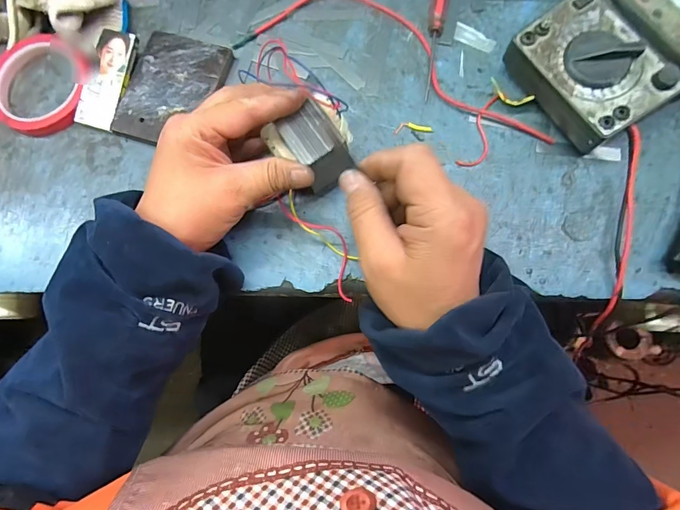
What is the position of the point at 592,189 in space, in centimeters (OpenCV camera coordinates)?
(20.4, -5.3, 32.9)

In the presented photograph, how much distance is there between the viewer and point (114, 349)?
0.254m

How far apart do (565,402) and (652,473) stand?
1.113 meters

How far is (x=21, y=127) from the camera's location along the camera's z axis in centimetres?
35.2

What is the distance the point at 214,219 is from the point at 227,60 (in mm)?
177

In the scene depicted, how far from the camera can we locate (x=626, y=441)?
1.073 metres

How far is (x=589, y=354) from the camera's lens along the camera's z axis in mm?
1037

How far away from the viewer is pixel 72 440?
255mm

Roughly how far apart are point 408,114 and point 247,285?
203 millimetres

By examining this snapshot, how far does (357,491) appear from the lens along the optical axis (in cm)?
19.0

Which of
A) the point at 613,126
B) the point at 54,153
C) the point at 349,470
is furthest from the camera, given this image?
the point at 54,153

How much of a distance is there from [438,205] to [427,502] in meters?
0.159

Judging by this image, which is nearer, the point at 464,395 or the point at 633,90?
the point at 464,395

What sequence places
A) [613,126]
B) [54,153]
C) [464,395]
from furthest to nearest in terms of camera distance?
[54,153]
[613,126]
[464,395]

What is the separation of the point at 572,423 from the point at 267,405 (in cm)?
22.9

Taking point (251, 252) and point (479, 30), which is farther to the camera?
point (479, 30)

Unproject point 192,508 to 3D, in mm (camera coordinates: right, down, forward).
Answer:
(-76, 129, 193)

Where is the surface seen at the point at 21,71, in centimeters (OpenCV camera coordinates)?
(-30.9, -17.8, 37.1)

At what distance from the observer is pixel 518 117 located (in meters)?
0.345

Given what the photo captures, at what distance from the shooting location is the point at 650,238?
0.320 m

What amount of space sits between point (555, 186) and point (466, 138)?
0.082m

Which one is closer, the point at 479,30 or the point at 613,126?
the point at 613,126

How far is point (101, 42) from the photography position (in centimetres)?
35.0
